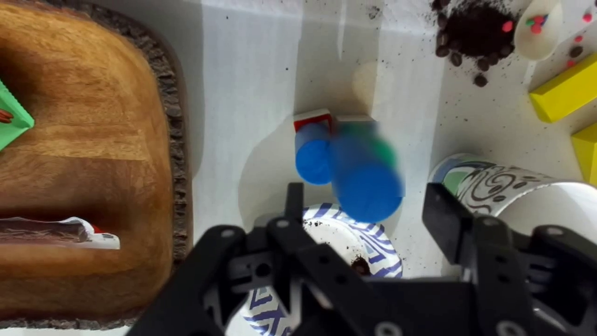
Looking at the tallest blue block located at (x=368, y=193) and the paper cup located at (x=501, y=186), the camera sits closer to the tallest blue block.
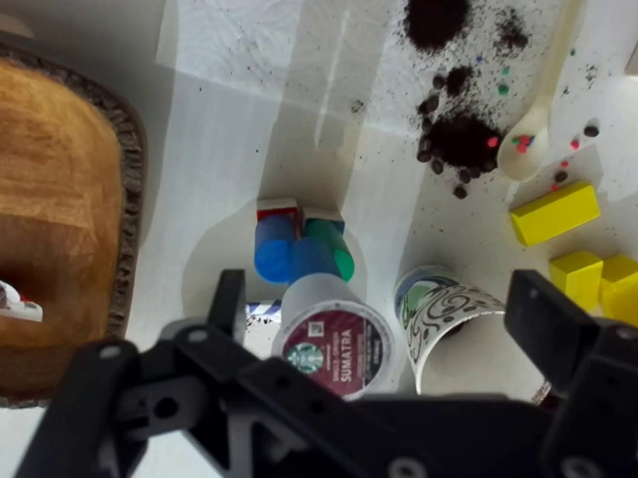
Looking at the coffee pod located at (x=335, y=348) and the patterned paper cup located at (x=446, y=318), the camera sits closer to the coffee pod.
